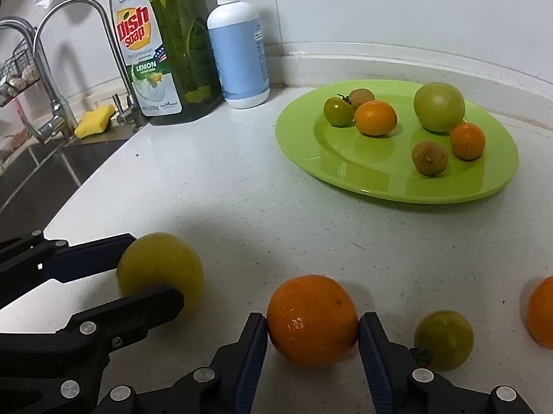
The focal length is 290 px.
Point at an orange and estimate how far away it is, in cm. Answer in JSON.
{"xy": [312, 318], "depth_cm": 10.8}
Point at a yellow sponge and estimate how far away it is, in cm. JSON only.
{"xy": [94, 121], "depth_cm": 39.6}
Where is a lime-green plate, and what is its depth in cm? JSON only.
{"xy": [377, 167], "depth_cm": 21.2}
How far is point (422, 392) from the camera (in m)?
0.069
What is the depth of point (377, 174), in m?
0.196
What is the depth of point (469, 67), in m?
0.269
